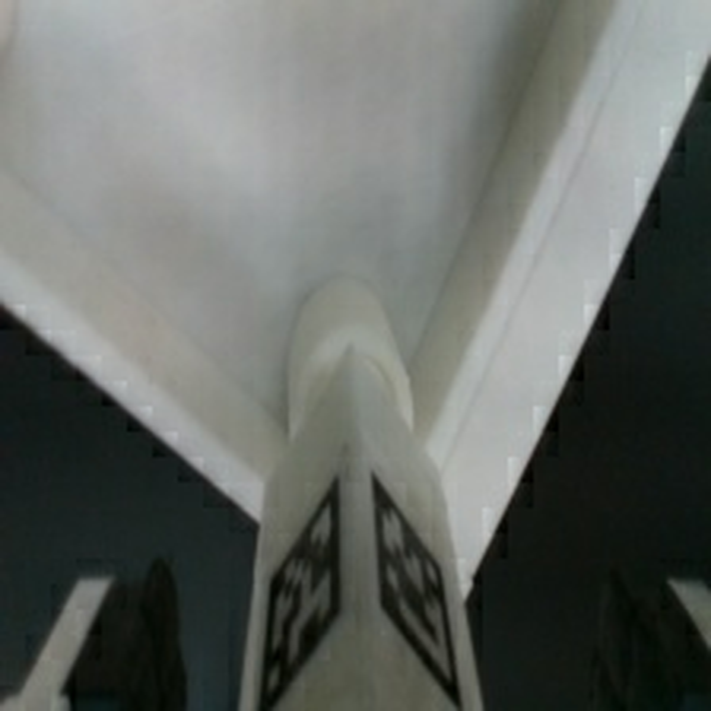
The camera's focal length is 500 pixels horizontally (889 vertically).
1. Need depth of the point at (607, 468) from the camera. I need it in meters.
Approximately 0.184 meters
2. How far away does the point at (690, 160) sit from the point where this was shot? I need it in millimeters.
Approximately 163 millimeters
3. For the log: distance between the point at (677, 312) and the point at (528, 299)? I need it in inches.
Approximately 3.0 inches
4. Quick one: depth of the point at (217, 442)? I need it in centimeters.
Approximately 12.9 centimeters
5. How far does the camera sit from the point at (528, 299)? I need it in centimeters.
Approximately 13.5 centimeters
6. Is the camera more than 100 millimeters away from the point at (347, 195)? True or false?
True
